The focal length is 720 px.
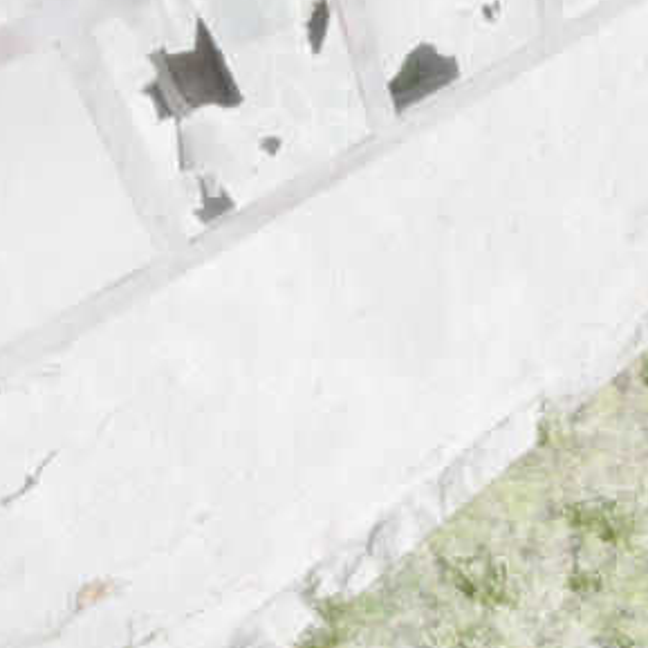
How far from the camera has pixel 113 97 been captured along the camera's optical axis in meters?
2.90

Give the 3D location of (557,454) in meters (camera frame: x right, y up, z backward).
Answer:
(1.66, -0.90, -5.37)

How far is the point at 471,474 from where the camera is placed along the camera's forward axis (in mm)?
5194

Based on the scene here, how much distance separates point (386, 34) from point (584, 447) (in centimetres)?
805

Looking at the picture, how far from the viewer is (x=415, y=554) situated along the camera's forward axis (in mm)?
5069

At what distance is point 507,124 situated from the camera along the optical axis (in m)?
4.16

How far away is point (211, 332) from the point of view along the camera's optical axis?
357 cm

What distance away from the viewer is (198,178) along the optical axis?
11.4 meters

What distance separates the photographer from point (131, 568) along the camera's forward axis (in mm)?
3839

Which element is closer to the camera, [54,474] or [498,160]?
[54,474]

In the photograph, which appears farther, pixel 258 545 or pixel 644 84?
pixel 644 84

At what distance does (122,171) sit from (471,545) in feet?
11.3

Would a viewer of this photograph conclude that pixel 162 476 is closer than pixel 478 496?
Yes

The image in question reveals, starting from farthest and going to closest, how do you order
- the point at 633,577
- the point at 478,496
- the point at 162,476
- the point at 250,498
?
the point at 478,496 → the point at 633,577 → the point at 250,498 → the point at 162,476

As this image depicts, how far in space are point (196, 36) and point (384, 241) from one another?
6.80m

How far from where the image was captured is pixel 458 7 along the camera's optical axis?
1370 centimetres

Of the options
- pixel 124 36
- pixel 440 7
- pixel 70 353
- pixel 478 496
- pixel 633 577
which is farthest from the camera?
pixel 440 7

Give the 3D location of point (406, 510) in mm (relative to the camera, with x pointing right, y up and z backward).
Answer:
(535, -1202, -4937)

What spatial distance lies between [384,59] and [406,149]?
845 centimetres

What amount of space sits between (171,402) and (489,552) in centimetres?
224

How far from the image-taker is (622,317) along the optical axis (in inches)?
218

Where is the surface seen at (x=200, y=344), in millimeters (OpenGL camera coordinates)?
(-618, -84, -3556)

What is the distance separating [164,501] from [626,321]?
3.73 metres
